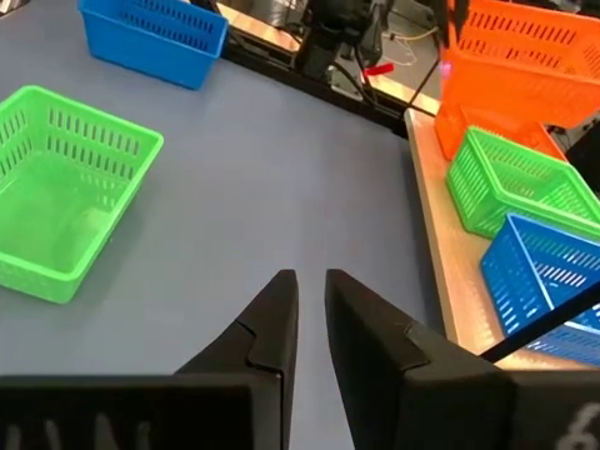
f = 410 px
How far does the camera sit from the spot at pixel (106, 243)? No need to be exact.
About 30 centimetres from the camera.
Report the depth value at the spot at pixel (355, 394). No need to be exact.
8 centimetres from the camera.
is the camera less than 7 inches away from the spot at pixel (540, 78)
no
